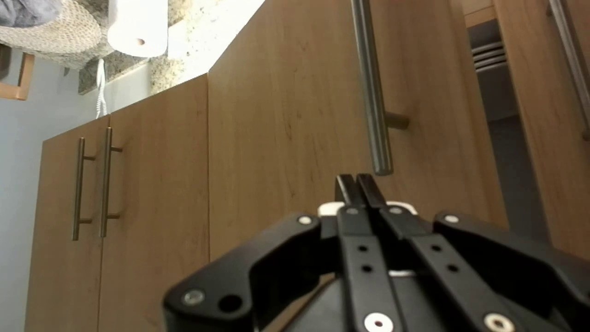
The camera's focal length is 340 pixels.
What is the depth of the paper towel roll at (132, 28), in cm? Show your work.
Real size: about 15.1 cm
Edges: (109, 28), (167, 28)
Size in the image = 167 - 109 = 58 px
Depth = focal length * real size / size in the image = 340 * 15.1 / 58 = 88.5 cm
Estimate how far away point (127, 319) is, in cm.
55.7
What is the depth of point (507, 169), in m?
0.56
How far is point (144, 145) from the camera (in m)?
0.61
